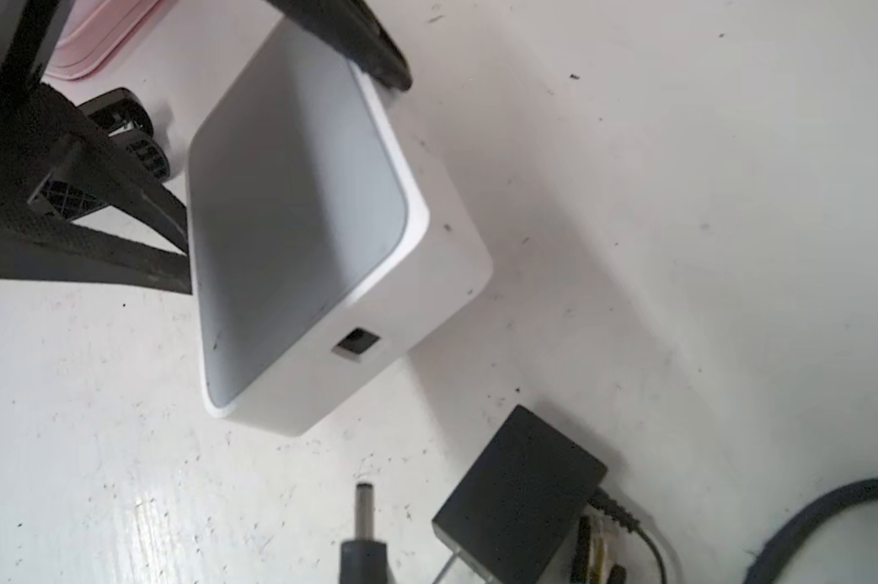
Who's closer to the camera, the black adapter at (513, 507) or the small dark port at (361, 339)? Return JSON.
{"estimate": "small dark port"}
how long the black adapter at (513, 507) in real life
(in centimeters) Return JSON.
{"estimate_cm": 5.0}
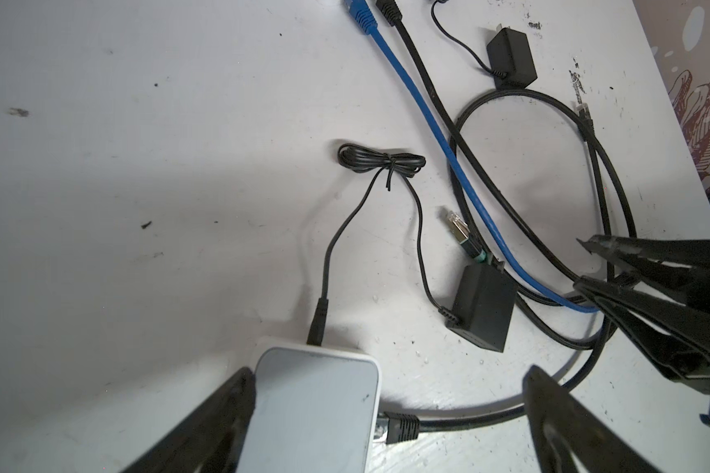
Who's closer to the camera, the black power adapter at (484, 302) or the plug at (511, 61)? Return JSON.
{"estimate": "black power adapter"}
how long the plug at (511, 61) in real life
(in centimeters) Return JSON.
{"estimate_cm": 5.8}
